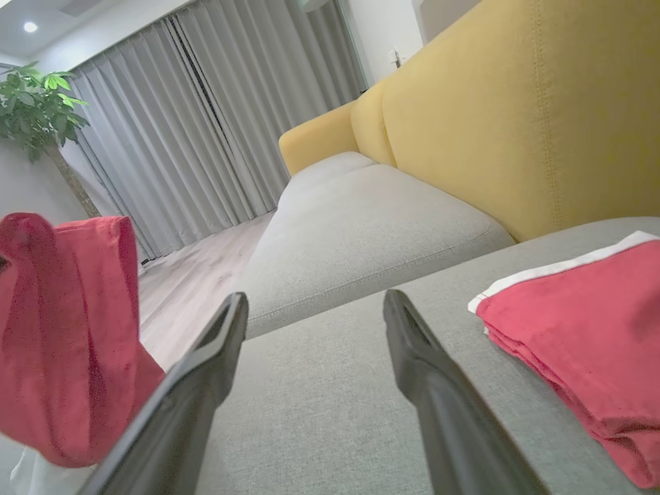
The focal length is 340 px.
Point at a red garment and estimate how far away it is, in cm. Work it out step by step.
Location: (58, 370)
Opposite edges: (23, 213), (77, 466)
Apparent size = √((77 − 23)² + (466 − 213)²) = 259 px
Real size ≈ 16.0 cm
Depth = focal length × real size / apparent size = 340 × 16.0 / 259 = 21.0 cm
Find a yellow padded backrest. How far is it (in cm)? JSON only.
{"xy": [566, 108], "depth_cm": 43.2}
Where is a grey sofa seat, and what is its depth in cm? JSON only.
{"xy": [315, 434], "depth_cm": 24.9}
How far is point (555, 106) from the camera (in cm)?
43.5
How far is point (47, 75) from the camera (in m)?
2.697
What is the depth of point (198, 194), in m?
3.651
